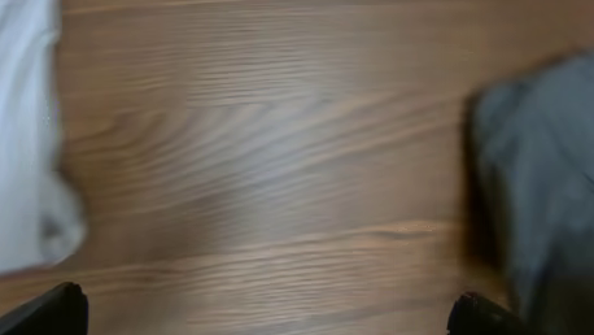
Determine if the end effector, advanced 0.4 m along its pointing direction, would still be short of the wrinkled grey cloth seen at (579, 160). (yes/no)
no
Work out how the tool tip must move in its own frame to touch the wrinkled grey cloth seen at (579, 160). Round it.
right by 27 cm, down by 9 cm, forward by 26 cm
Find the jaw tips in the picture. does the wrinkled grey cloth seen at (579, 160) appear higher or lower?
higher
